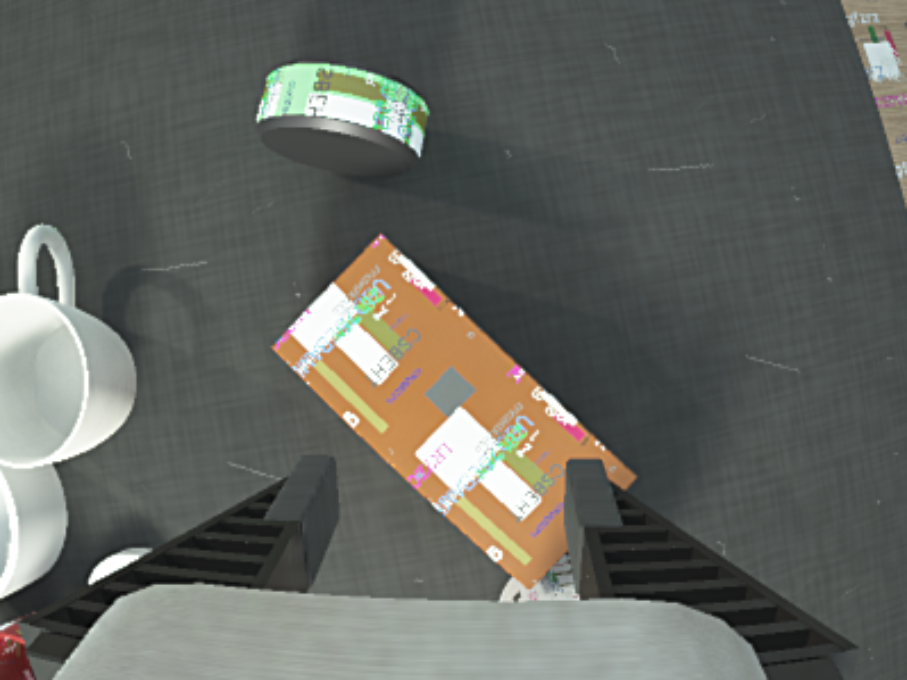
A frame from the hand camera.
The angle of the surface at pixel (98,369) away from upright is 1°.
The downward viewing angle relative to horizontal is 87°.
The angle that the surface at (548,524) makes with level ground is 0°.
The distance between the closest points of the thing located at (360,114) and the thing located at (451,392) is 0.04 m.
